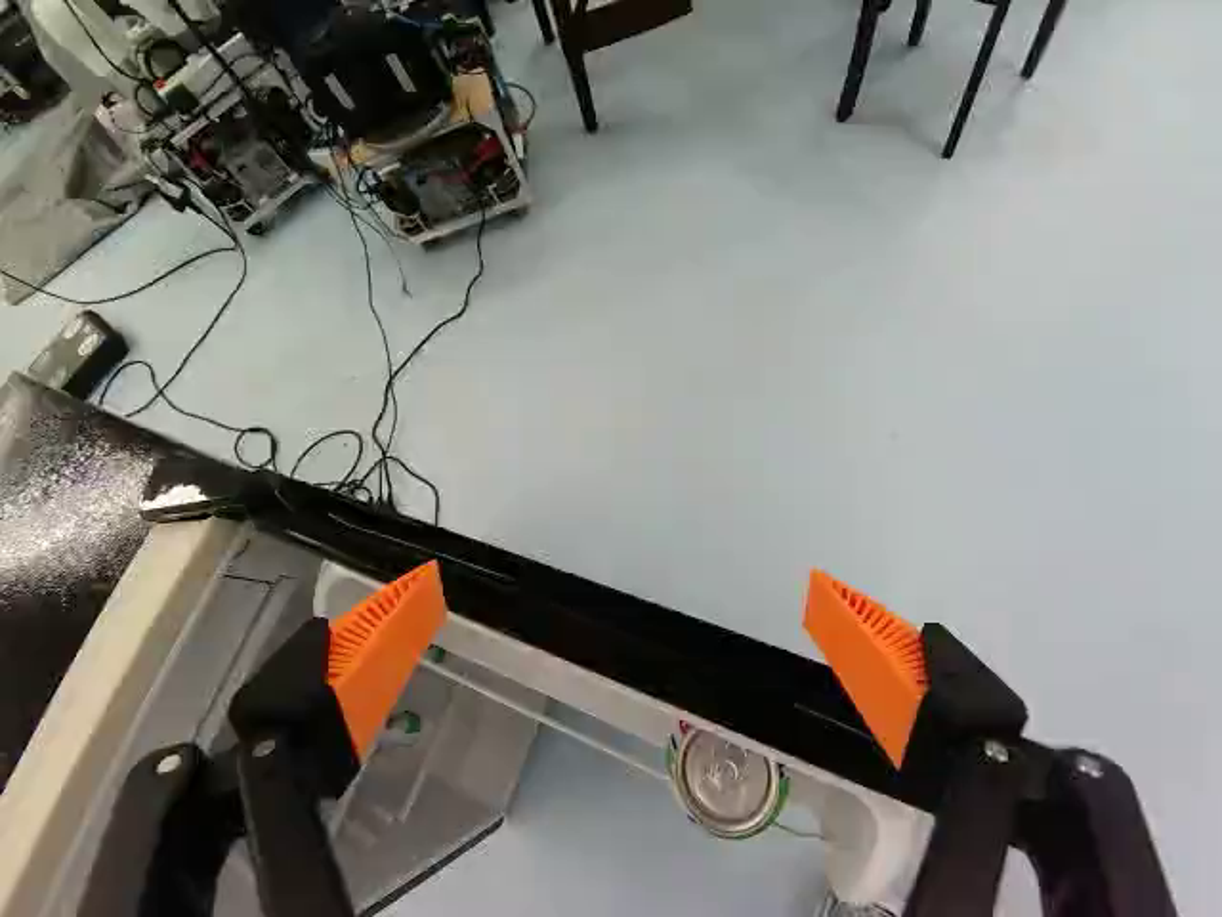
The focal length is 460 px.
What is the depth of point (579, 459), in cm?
115.9
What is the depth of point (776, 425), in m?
1.078
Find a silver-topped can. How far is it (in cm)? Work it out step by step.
Location: (726, 782)
Opposite edges: (669, 765), (779, 813)
Apparent size = sqrt((779 - 669)^2 + (813 - 765)^2) = 120 px
Actual size: about 5.8 cm
Distance from the camera = focal length * actual size / apparent size = 460 * 5.8 / 120 = 22.2 cm
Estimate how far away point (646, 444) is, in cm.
113.2
